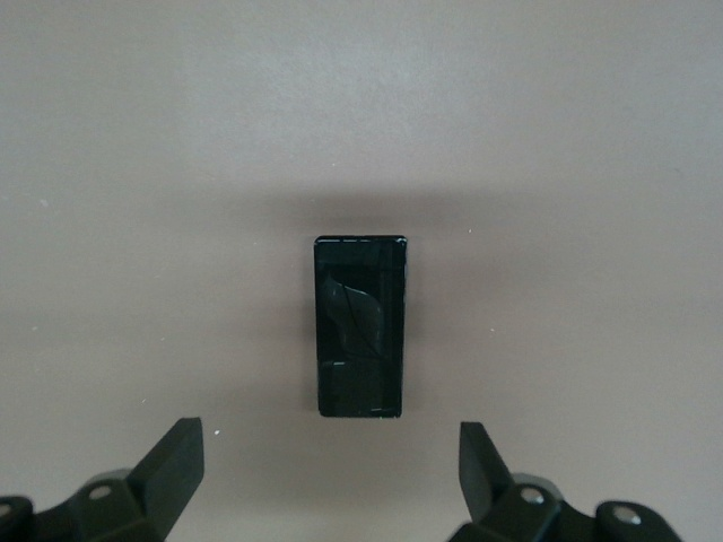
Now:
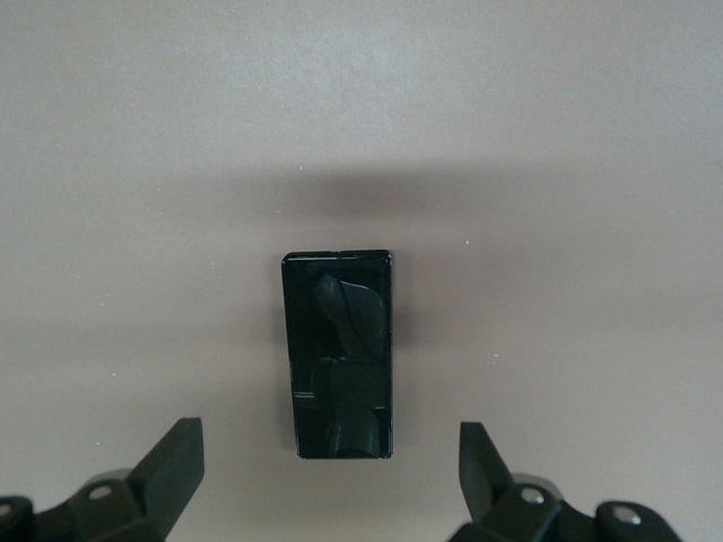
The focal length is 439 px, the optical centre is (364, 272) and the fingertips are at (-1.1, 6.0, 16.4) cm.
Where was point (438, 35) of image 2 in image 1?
[451, 59]
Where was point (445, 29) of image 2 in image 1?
[456, 55]
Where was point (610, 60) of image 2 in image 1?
[589, 83]
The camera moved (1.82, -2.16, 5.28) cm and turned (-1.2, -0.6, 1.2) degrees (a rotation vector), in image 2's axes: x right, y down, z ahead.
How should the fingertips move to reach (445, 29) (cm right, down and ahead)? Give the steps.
In image 1: (456, 55)
Lens distortion: small
Without the rotation = (456, 55) rotated by (1.2, 0.6, -1.2) degrees = (457, 41)
Shift in x = 457 - 445 = 12 px
Pixels from centre = 457 - 364 = 93 px
Depth = (focal length * move right - pixels from centre * move ahead) / shift = (439 * 1.82 - 93 * 5.28) / 12 = (798.98 - 491.04) / 12 = 307.94 / 12 = 25.7 cm
Right of the camera: about 4.8 cm
Down from the camera: about -14.4 cm
From the fingertips = (right, down, depth) - fingertips = (4.8, -14.4, 25.7) - (-1.1, 6.0, 16.4) = (5.9, -20.4, 9.3) cm
Would the fingertips close on that exact spot? no
